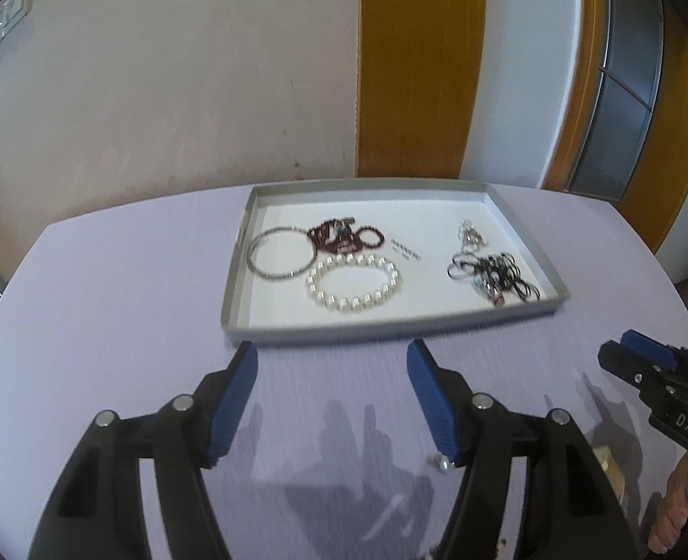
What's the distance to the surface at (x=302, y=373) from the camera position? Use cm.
The camera is 19.3 centimeters from the surface at (x=302, y=373).
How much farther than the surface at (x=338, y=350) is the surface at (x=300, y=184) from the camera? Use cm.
Roughly 10.9 centimeters farther from the camera.
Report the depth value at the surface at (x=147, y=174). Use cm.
Around 35.1 centimeters.
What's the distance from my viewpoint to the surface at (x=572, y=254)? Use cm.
That's 29.0 centimeters.
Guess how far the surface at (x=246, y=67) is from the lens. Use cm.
Close to 27.0 centimeters.
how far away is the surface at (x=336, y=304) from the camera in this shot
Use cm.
It's roughly 22.8 centimeters from the lens.
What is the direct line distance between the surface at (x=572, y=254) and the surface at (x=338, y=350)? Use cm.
The distance is about 32.9 centimeters.
